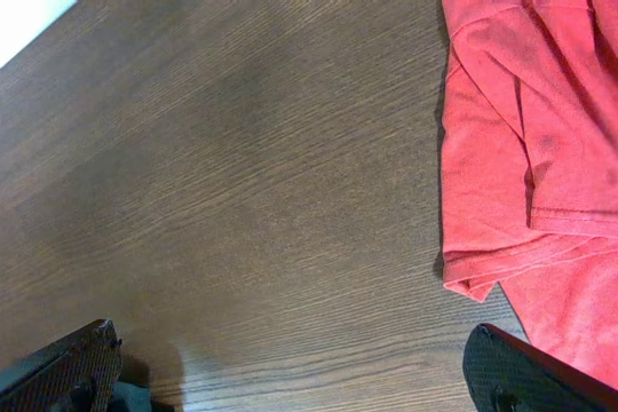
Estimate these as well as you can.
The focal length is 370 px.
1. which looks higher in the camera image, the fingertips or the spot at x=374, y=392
The fingertips
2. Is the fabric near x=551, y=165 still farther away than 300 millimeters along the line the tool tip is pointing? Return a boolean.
False
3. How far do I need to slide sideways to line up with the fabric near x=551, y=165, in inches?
6.3 inches to the right
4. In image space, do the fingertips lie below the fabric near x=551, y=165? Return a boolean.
True
